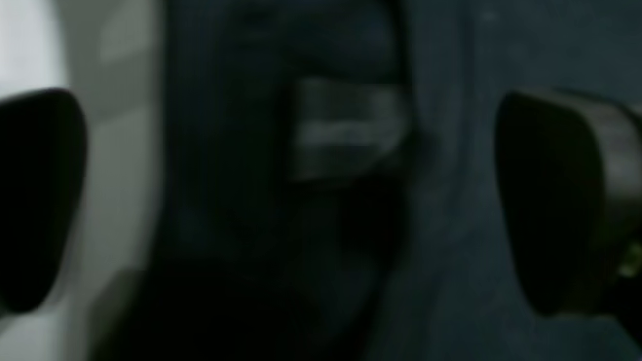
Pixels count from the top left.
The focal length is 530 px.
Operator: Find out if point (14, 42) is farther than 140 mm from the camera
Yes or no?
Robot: no
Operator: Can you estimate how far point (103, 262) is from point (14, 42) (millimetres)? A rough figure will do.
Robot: 54 mm
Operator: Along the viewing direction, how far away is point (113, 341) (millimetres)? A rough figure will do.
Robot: 110 mm
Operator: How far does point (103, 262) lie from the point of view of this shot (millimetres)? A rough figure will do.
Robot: 108 mm
